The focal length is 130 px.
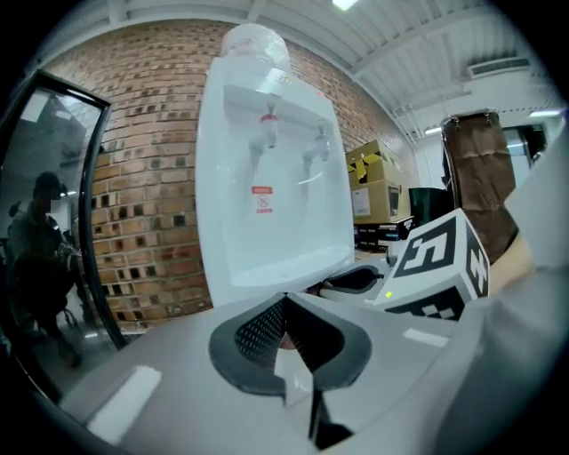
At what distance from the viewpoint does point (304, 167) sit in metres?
0.251

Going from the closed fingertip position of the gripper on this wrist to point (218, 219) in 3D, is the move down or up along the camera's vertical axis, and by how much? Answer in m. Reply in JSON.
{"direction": "up", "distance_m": 0.061}

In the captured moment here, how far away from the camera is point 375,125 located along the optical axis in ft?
4.449

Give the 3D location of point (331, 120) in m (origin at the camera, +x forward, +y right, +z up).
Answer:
(0.255, 0.109, 0.246)

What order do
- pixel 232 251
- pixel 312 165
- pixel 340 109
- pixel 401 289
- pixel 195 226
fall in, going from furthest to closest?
pixel 340 109 > pixel 195 226 > pixel 312 165 > pixel 232 251 > pixel 401 289

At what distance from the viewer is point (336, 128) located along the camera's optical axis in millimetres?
269

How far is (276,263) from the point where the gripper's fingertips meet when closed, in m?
0.105

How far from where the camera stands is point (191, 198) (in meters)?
0.464

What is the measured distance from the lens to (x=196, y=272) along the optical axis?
468mm

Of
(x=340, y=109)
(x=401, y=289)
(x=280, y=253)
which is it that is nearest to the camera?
(x=401, y=289)

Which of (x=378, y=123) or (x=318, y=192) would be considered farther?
(x=378, y=123)

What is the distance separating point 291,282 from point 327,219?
169 millimetres

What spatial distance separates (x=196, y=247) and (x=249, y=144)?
18.06 inches

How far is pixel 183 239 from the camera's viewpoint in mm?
449

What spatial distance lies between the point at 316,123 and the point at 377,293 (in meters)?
0.333

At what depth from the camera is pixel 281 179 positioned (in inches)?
8.80

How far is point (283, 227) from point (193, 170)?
494 millimetres

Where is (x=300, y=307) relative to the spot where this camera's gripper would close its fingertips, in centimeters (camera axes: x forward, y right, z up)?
(-2.6, 0.3, -0.3)

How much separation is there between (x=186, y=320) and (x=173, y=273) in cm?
54.1

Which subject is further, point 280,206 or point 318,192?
point 318,192

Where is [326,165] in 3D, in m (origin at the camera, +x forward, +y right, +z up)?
(0.282, 0.097, 0.137)

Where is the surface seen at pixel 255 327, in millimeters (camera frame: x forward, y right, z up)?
(67, -17, -60)

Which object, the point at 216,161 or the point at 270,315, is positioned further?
the point at 216,161

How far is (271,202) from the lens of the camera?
213mm

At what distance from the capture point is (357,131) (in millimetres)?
1074

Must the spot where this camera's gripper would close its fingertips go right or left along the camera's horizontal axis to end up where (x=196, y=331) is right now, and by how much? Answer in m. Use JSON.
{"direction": "left", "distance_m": 0.052}

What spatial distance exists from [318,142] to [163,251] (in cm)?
61.2
